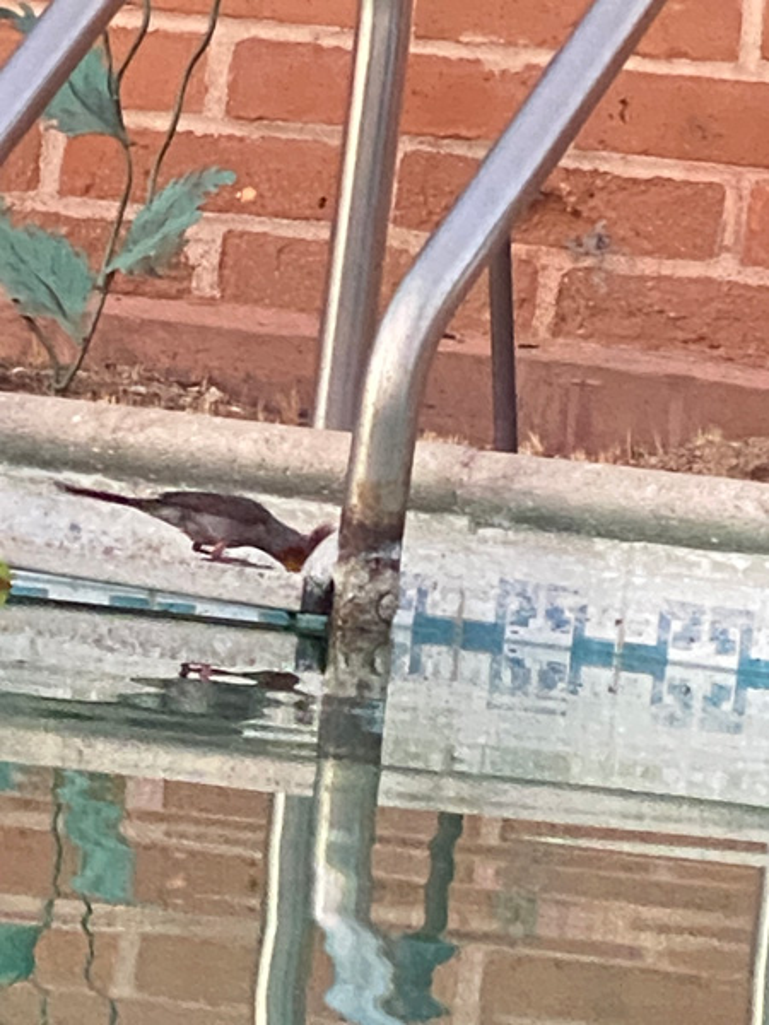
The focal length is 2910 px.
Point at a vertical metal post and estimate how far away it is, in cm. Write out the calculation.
Location: (503, 349)
Endpoints: (503, 240), (506, 451)
Size in the image = √((506 − 503)² + (451 − 240)²) = 211 px
Real size ≈ 17.9 cm
Depth = focal length × real size / size in the image = 2910 × 17.9 / 211 = 246.9 cm
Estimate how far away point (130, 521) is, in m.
2.077
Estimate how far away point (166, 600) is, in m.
2.073
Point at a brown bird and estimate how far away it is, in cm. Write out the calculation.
Location: (223, 523)
Endpoints: (58, 482), (315, 547)
Size in the image = √((315 − 58)² + (547 − 482)²) = 265 px
Real size ≈ 18.8 cm
Depth = focal length × real size / size in the image = 2910 × 18.8 / 265 = 206.4 cm
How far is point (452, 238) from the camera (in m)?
1.891
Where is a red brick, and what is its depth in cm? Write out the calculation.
Location: (580, 205)
Endpoints: (399, 185), (720, 222)
Size in the image = √((720 − 399)² + (222 − 185)²) = 323 px
Real size ≈ 30.6 cm
Depth = focal length × real size / size in the image = 2910 × 30.6 / 323 = 275.7 cm
